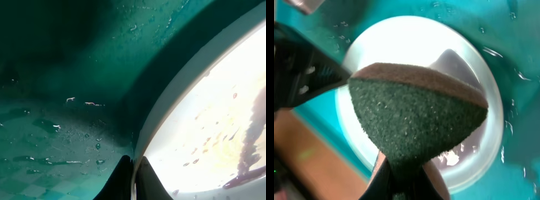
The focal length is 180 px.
Of point (319, 162) and the green sponge at (413, 116), the more remote from the camera is point (319, 162).
In this image, the depth of point (361, 47) is roughly 21 centimeters.
In this image, the depth of point (302, 63) is roughly 15 centimeters.
The distance separating the green sponge at (413, 116) and point (361, 47) is roughly 16 centimeters.
Going straight from point (319, 162) to point (412, 135) covers 32 centimeters.
Looking through the camera, point (412, 135) is about 7 centimeters away.
In this image, the depth of point (438, 32) is roughly 17 centimeters.
